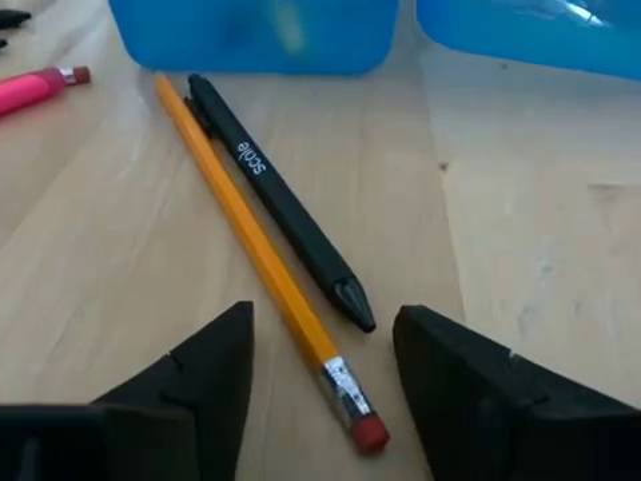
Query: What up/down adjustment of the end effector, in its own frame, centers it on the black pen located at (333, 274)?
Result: 0.012 m up.
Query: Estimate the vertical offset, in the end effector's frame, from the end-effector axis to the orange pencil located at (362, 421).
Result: 0.006 m down.
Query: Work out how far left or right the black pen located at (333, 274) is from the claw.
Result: 0.002 m right.
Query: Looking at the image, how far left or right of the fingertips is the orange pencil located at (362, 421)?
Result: 0.005 m right.
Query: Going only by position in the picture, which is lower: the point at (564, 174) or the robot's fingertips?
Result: The robot's fingertips.
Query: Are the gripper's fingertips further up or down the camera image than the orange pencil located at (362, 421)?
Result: Up.
